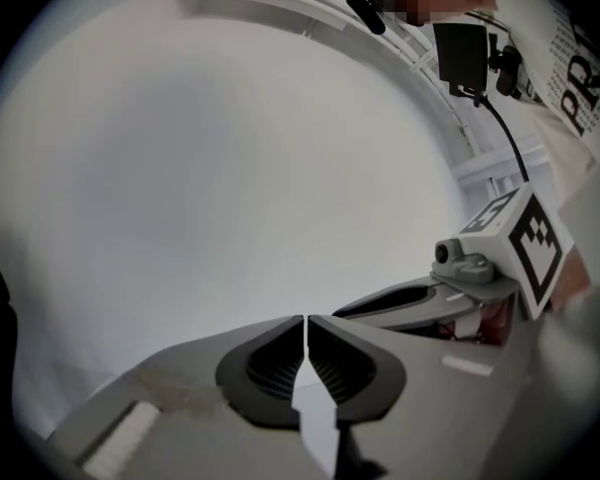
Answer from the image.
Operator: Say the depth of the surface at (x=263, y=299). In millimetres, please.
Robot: 330 mm
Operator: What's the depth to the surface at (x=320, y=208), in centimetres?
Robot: 38.9 cm
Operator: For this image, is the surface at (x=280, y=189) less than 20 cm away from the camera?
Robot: no
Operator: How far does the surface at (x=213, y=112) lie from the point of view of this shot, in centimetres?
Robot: 30.6 cm
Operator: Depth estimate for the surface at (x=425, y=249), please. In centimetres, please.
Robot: 56.8 cm
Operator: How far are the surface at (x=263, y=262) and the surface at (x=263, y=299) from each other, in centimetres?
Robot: 8.4 cm
